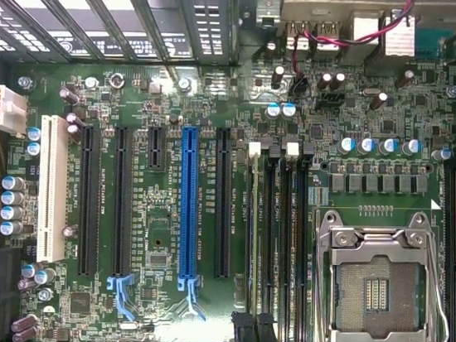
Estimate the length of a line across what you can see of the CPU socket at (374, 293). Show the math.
True size ≈ 7.8 cm
Edges: (314, 293), (440, 295)
Apparent size = sqrt((440 - 314)^2 + (295 - 293)^2) = 126 px
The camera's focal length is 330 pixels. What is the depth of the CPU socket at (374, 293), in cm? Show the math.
Distance = focal length * true size / apparent size = 330 * 7.8 / 126 = 20.4 cm
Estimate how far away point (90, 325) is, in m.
0.199
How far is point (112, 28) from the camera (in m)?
0.167
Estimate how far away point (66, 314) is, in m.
0.199
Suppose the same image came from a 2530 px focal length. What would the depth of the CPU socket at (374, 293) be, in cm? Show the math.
Distance = focal length * true size / apparent size = 2530 * 7.8 / 126 = 156.6 cm
